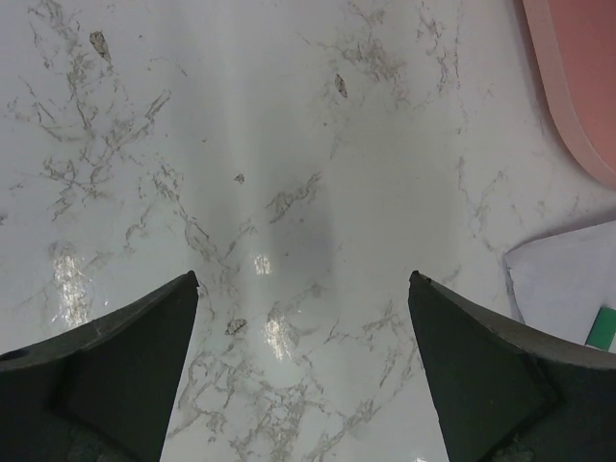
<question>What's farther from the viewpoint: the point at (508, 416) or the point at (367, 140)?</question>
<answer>The point at (367, 140)</answer>
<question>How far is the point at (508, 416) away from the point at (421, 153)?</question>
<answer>182mm</answer>
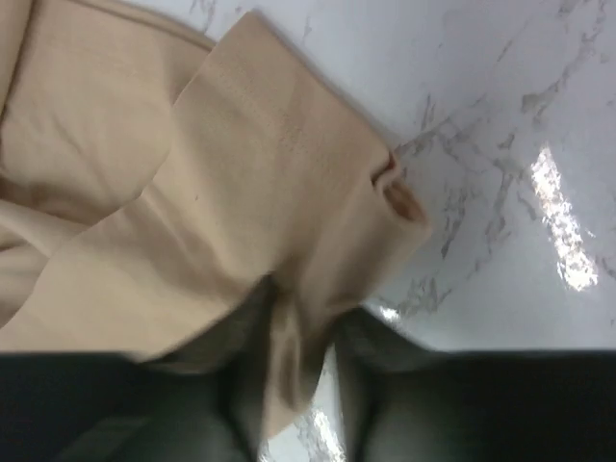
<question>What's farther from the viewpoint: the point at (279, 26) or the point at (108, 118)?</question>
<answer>The point at (108, 118)</answer>
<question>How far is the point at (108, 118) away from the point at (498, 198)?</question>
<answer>163mm</answer>
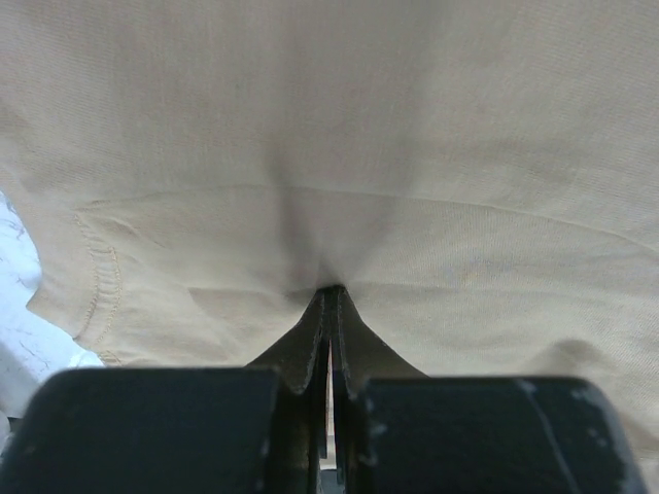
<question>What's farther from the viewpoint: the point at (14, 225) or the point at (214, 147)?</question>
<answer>The point at (14, 225)</answer>
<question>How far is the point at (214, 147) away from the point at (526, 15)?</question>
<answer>82mm</answer>
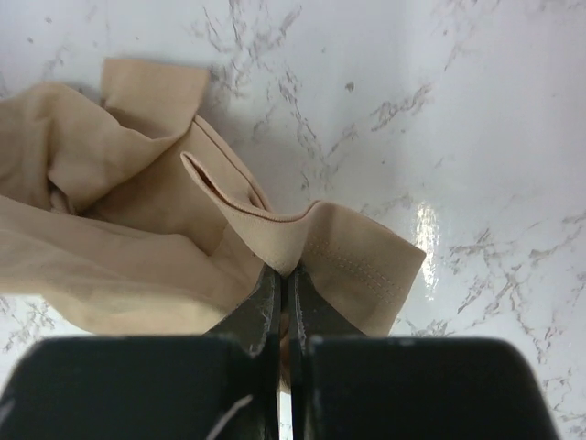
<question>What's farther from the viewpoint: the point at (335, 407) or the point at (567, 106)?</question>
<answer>The point at (567, 106)</answer>
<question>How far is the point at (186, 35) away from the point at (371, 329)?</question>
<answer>218mm</answer>
